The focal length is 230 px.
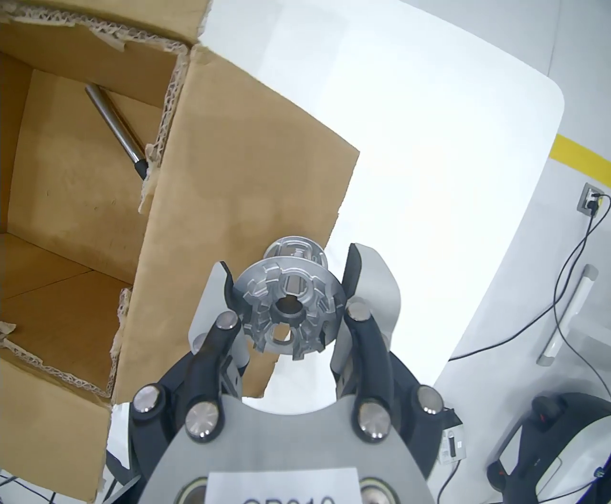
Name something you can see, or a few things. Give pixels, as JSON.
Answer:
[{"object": "metal spool", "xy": [286, 306]}]

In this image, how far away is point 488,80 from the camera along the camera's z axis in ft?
0.829

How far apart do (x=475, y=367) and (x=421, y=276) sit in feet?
3.231

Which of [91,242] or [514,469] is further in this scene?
[514,469]

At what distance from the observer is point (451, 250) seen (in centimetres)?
29.4

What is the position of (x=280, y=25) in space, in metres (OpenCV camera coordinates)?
(-0.021, -0.251, 0.247)

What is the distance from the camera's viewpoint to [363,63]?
25.3 centimetres

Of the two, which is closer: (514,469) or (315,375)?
(315,375)

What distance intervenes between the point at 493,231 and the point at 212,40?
412mm

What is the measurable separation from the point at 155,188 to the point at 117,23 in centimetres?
10.0

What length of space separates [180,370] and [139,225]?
11.10 inches

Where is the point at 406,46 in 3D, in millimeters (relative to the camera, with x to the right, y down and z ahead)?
(123, -231, 249)

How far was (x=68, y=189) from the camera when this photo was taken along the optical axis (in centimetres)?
28.2

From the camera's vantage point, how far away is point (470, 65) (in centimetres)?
25.0

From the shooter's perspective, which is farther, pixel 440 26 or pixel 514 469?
pixel 514 469

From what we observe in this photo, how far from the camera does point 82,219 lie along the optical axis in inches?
11.43

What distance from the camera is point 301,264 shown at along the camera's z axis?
9.6 centimetres

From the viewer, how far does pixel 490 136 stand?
0.265m
